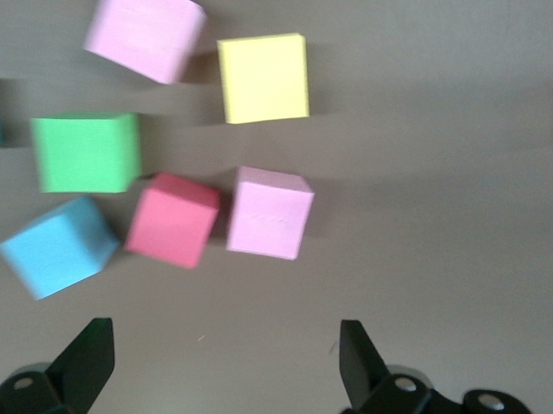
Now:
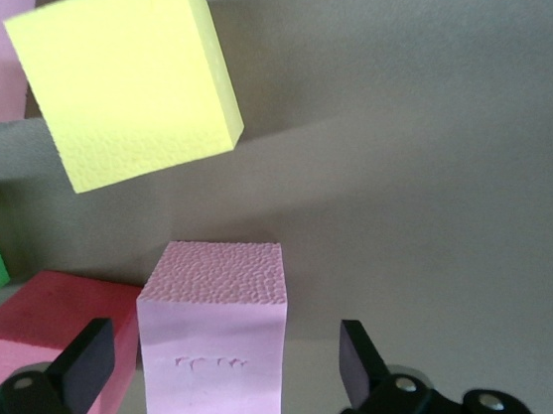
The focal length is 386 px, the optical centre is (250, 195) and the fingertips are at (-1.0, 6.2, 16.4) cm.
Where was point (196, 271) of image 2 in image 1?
[263, 177]
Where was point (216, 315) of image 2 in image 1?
[278, 194]
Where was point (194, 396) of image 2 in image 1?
[257, 237]
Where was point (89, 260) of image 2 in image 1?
[188, 170]
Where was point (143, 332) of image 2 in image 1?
[241, 198]
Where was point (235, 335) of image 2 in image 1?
[284, 206]
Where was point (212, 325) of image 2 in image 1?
[275, 200]
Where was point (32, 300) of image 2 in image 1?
[168, 182]
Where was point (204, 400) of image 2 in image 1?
[261, 240]
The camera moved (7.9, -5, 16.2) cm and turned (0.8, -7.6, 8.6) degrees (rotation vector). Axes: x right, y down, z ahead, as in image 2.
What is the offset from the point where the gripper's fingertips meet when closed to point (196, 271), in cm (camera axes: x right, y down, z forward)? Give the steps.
In image 1: (263, 177)
Lens distortion: small
Corrected for the turn = (263, 177) rotated by (-0.8, 7.6, -8.6) degrees = (312, 177)
Disparity in x = 312 − 196 = 116 px
Pixels from centre = 312 − 250 = 62 px
Depth = (focal length × move right − pixels from centre × move ahead) ÷ disparity = (386 × 7.9 − 62 × 16.2) ÷ 116 = (3049.4 − 1004.4) ÷ 116 = 2045 ÷ 116 = 17.6 cm
Right of the camera = (x − centre x) × depth ÷ focal length = (196 − 250) × 17.6 ÷ 386 = -2.5 cm
Down from the camera = (y − centre y) × depth ÷ focal length = (271 − 195) × 17.6 ÷ 386 = 3.5 cm
From the fingertips = (right, down, depth) − fingertips = (-2.5, 3.5, 17.6) − (-1.0, 6.2, 16.4) = (-1.5, -2.7, 1.2) cm
If I closed now, would that point be between the fingertips? no
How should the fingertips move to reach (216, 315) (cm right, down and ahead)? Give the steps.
In image 1: (278, 194)
Lens distortion: small
Corrected for the turn = (278, 194) rotated by (-0.8, 7.6, -8.6) degrees = (330, 191)
Disparity in y = 191 − 315 = -124 px
Pixels from centre = 191 − 195 = -4 px
Depth = (focal length × move down − pixels from centre × move ahead) ÷ disparity = (386 × (-5) − (-4) × 16.2) ÷ (-124) = (-1930 − (-64.8)) ÷ (-124) = -1865.2 ÷ (-124) = 15.0 cm
Right of the camera = (x − centre x) × depth ÷ focal length = (216 − 250) × 15.0 ÷ 386 = -1.3 cm
Down from the camera = (y − centre y) × depth ÷ focal length = (315 − 195) × 15.0 ÷ 386 = 4.7 cm
From the fingertips = (right, down, depth) − fingertips = (-1.3, 4.7, 15.0) − (-1.0, 6.2, 16.4) = (-0.3, -1.5, -1.4) cm
If I closed now, would that point be between the fingertips? maybe
